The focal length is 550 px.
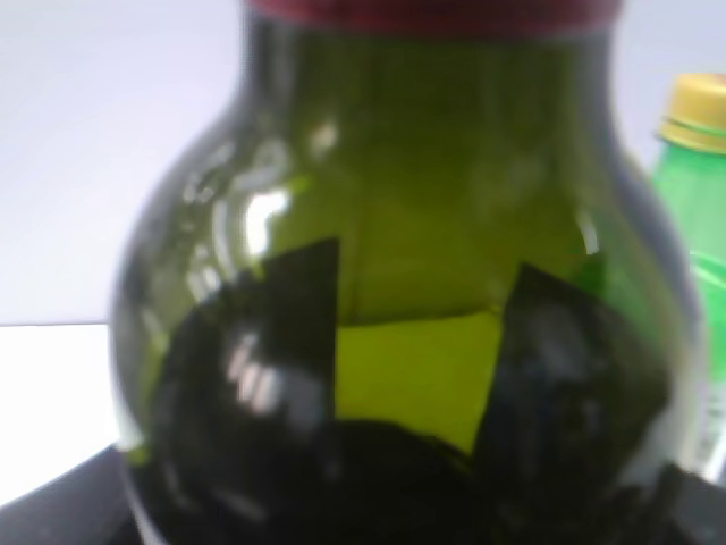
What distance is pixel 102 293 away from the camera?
1.447 feet

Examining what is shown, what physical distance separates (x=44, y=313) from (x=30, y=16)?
8.80 inches

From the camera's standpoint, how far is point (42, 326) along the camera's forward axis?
0.427 metres

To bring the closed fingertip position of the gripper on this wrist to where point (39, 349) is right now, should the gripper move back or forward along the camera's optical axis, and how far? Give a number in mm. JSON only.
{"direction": "forward", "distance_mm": 284}

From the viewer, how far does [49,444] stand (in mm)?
331

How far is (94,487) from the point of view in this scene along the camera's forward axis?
0.073 meters

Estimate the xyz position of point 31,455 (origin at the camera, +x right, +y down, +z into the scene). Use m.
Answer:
(-0.193, 0.115, 0.323)

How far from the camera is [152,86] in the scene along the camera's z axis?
359 millimetres

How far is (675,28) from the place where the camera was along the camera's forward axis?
369 millimetres

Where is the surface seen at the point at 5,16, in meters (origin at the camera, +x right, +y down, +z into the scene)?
(-0.211, -0.139, 0.326)

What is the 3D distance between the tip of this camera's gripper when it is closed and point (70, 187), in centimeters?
35.0

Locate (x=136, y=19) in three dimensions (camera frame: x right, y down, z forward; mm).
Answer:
(-138, -141, 337)

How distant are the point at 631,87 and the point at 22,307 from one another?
47.8cm

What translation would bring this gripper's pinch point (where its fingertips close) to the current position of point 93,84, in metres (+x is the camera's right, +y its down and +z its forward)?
(-0.174, -0.140, 0.234)

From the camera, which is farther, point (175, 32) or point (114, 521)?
point (175, 32)

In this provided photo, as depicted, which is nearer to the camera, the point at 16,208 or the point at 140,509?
the point at 140,509

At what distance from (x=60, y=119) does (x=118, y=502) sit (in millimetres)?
358

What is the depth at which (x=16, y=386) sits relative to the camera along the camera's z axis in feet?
1.214

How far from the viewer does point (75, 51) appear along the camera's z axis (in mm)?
343

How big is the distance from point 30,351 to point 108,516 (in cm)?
39.7

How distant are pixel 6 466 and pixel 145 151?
0.207 m

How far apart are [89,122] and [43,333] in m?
0.165

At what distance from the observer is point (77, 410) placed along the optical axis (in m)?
0.356
